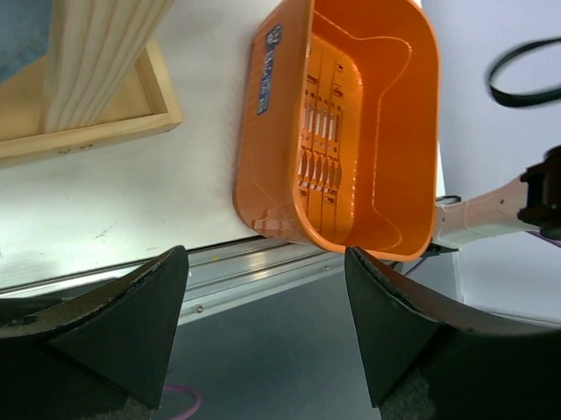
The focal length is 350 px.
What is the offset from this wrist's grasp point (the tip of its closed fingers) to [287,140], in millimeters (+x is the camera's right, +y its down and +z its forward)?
(14, -98, 230)

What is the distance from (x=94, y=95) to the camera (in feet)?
0.878

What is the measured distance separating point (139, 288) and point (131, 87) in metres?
0.378

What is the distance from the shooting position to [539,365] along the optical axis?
4.3 centimetres

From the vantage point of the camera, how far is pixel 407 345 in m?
0.079

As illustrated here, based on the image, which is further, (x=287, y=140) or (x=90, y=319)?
(x=287, y=140)

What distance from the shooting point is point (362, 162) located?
62.7 centimetres

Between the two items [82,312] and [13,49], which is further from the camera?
[13,49]

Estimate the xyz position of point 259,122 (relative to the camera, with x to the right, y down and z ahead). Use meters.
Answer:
(-0.024, -0.119, 0.448)

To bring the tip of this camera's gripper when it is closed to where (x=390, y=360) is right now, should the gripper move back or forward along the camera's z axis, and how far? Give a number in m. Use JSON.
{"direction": "back", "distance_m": 0.059}

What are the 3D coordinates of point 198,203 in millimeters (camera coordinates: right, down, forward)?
(-109, -14, 471)

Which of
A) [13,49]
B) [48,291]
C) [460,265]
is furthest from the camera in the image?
[460,265]

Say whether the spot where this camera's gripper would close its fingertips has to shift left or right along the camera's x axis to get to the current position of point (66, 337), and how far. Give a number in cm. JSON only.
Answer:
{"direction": "left", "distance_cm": 3.5}

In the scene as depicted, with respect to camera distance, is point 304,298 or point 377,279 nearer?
point 377,279

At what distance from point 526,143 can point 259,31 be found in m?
0.648

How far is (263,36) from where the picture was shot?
0.482 metres

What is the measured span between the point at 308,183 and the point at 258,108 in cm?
15.8

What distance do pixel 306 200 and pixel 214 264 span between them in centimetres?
18.3

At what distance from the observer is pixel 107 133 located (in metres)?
0.359

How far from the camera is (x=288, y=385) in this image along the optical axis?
1.804 ft

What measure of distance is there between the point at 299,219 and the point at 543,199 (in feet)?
0.875

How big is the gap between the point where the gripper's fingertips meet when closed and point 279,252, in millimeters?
401

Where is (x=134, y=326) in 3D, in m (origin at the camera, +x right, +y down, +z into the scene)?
(-0.040, 0.031, 0.095)

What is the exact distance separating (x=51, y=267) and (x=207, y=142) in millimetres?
243

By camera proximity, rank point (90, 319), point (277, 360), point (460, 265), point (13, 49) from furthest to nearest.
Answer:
point (460, 265) → point (277, 360) → point (13, 49) → point (90, 319)

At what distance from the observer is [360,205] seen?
615mm

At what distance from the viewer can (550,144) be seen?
0.727 meters
